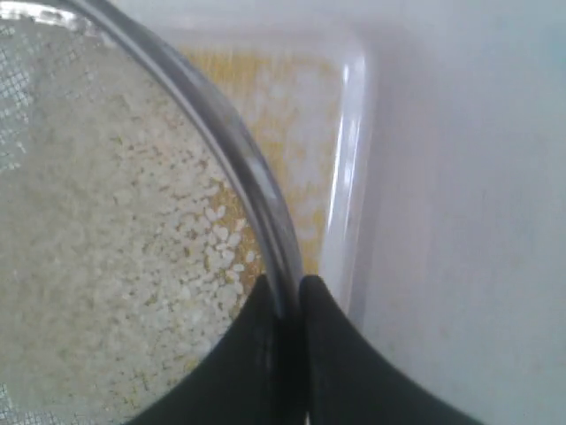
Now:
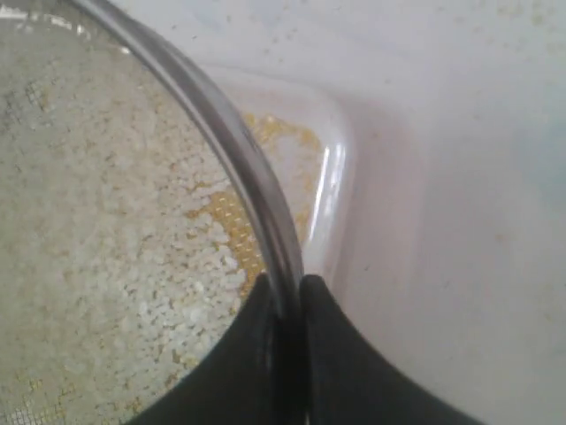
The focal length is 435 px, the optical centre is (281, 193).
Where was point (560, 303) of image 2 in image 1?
out of view
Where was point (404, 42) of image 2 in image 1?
out of view
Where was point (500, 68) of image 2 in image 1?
out of view
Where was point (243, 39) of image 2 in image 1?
out of view
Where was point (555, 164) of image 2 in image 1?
out of view
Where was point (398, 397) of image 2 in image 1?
on the gripper
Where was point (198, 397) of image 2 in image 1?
on the gripper
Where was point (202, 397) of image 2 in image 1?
on the gripper
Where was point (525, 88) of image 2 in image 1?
out of view
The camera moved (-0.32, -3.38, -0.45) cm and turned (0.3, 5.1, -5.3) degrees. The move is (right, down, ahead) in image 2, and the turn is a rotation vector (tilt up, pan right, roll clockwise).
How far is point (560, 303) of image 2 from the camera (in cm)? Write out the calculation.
In image 1: out of view, so can't triangulate
Depth by eye ≈ 18.8 cm
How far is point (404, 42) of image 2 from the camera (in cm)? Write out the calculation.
In image 1: out of view, so can't triangulate
Depth by eye ≈ 19.6 cm
